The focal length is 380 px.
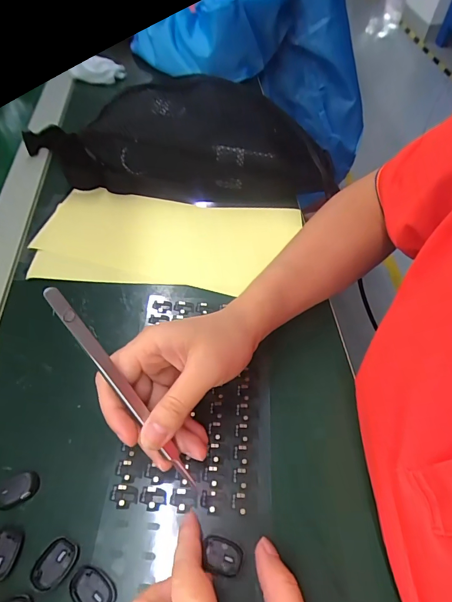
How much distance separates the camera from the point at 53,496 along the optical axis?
0.258 meters

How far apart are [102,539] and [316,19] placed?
78.6cm

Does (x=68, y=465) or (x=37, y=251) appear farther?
(x=37, y=251)

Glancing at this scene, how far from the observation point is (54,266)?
379 mm

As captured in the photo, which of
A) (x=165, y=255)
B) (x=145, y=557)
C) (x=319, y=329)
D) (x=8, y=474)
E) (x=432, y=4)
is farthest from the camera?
(x=432, y=4)

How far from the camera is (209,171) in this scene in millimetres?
426

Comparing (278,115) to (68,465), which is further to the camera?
(278,115)

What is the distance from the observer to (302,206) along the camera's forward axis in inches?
17.18

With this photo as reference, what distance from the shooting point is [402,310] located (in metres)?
0.253

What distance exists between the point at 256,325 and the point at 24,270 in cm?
24.6

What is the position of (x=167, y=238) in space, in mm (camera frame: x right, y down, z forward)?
(-66, -70, 429)

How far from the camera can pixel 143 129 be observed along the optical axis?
431 mm

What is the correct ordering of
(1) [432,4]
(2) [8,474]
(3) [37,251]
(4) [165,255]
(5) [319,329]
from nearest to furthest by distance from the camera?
(2) [8,474] → (5) [319,329] → (3) [37,251] → (4) [165,255] → (1) [432,4]

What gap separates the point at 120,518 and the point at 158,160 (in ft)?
1.157

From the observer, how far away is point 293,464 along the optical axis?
0.897 feet

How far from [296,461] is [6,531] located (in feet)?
0.640

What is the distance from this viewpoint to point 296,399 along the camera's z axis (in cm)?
30.6

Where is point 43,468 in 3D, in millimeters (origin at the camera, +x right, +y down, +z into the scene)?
(-128, 118, 268)

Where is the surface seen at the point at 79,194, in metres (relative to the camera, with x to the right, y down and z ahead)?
(-0.171, -0.125, 0.448)

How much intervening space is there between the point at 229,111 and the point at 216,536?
0.422 metres

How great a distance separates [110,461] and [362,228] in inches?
10.81

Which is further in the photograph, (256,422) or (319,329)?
(319,329)

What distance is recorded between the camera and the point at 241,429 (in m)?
0.286
